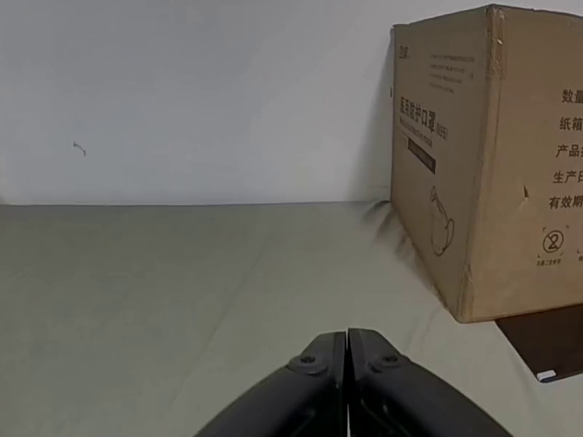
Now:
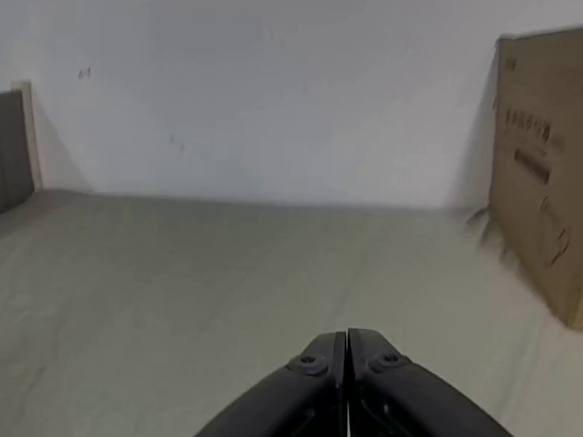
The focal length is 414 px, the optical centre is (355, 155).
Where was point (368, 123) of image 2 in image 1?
[264, 119]
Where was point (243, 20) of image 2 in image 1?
[138, 22]
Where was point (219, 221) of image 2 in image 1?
[121, 226]
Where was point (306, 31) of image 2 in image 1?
[199, 29]
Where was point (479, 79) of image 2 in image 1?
[374, 69]
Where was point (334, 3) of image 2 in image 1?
[226, 0]
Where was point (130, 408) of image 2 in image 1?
[28, 414]
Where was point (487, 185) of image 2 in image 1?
[388, 176]
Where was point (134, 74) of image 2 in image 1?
[36, 81]
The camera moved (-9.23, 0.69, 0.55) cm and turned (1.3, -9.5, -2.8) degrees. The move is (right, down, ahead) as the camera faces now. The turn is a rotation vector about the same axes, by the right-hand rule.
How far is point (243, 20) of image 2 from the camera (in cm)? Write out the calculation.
Match in image 1: (138, 22)
Lens distortion: too large to triangulate
Depth ≈ 109.7 cm
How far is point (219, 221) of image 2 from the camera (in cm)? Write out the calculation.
Match in image 1: (121, 226)
Lens distortion: too large to triangulate
Depth ≈ 102.4 cm
